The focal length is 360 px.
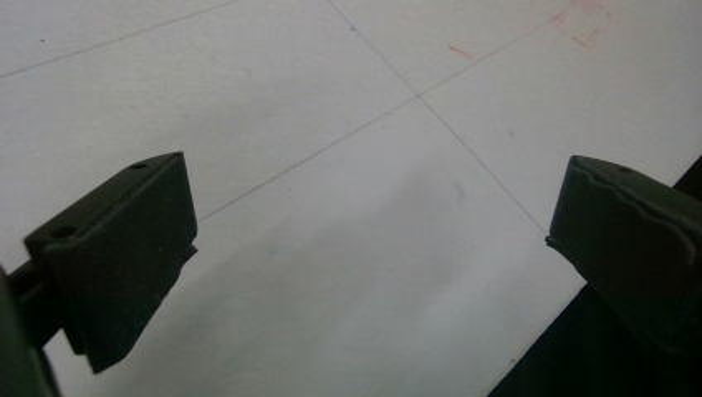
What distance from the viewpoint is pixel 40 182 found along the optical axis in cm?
12.5

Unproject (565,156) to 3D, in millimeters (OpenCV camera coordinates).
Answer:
(104, -21, 173)

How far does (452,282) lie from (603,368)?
0.063m

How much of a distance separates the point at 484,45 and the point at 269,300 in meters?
0.172

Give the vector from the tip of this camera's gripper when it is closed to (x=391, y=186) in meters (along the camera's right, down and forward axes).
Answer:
(0.012, -0.001, 0.041)

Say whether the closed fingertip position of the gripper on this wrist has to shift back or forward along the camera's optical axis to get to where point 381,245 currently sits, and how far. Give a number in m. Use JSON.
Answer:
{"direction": "forward", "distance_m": 0.030}

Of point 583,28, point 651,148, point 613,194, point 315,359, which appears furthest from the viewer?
point 583,28

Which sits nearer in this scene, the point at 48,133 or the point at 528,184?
the point at 48,133

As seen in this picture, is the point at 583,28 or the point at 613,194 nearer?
the point at 613,194

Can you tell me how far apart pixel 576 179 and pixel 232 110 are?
0.127 m

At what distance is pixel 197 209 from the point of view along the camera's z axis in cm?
12.9

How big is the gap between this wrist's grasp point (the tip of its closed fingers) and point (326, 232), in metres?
0.036

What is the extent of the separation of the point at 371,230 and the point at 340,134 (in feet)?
0.147

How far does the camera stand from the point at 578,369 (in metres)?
0.130

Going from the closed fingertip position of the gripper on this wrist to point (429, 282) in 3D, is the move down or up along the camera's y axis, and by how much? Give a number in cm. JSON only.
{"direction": "down", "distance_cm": 3.6}

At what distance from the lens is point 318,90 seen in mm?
163

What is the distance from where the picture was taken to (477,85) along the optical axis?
0.182 metres

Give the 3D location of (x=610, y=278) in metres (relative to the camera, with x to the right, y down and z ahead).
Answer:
(0.052, 0.016, 0.071)

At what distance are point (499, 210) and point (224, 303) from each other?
11.5 centimetres

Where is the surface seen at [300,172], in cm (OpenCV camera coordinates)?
(-2.0, -1.0, 14.4)

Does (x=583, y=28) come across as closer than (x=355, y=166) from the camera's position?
No

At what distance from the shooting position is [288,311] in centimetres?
12.2

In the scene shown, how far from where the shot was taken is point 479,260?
0.465ft

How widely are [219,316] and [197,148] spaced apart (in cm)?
6.5

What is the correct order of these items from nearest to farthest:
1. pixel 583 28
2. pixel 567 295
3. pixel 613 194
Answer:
pixel 613 194, pixel 567 295, pixel 583 28

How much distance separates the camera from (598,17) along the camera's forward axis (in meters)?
0.225

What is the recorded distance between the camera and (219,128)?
146mm
